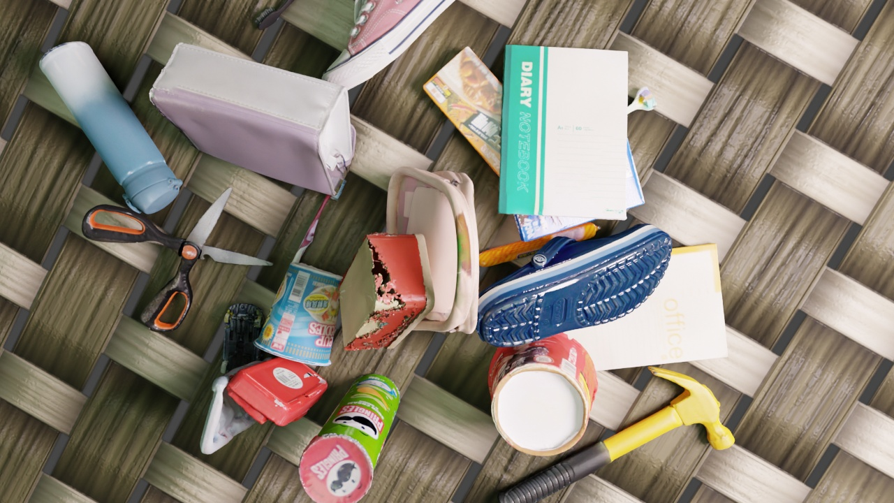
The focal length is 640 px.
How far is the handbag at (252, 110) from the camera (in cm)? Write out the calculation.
Edge pixels: (151, 88), (355, 149)
True size across the view: about 24.8 cm
Apparent size = sqrt((355 - 151)^2 + (149 - 88)^2) = 213 px
Depth = focal length * true size / apparent size = 640 * 24.8 / 213 = 74.5 cm
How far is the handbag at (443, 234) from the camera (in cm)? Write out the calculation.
Edge pixels: (433, 172), (433, 331)
True size across the view: about 17.4 cm
Apparent size = 331 - 172 = 159 px
Depth = focal length * true size / apparent size = 640 * 17.4 / 159 = 70.0 cm
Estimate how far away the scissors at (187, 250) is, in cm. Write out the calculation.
Edge pixels: (150, 329), (258, 258)
True size across the view: about 16.1 cm
Apparent size = sqrt((258 - 150)^2 + (329 - 258)^2) = 129 px
Depth = focal length * true size / apparent size = 640 * 16.1 / 129 = 79.9 cm
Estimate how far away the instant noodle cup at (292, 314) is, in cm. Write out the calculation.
Edge pixels: (315, 267), (289, 360)
True size across the view: about 11.8 cm
Apparent size = sqrt((315 - 289)^2 + (360 - 267)^2) = 97 px
Depth = focal length * true size / apparent size = 640 * 11.8 / 97 = 77.9 cm
